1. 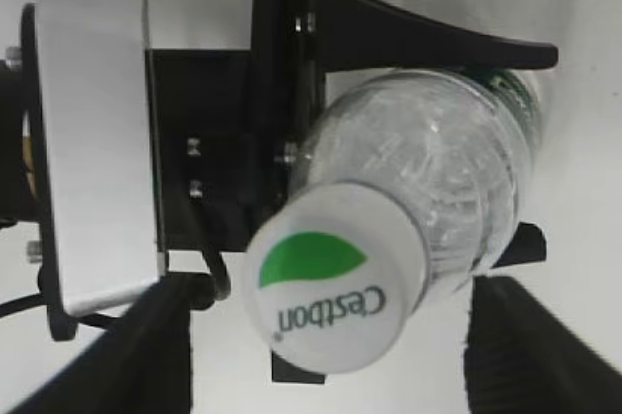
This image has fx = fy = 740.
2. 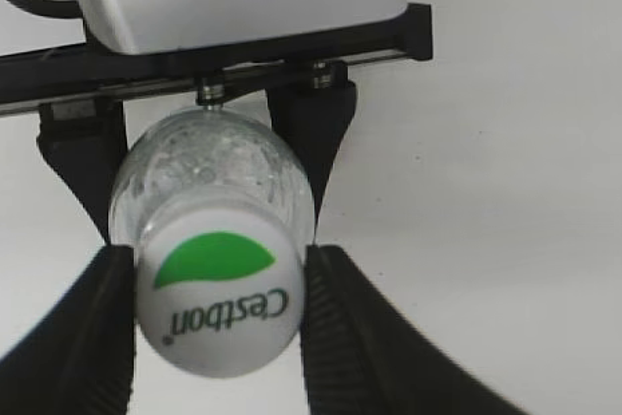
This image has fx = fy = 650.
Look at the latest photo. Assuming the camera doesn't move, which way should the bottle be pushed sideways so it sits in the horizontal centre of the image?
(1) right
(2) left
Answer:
(1) right
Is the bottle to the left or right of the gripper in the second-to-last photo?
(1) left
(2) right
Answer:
(2) right
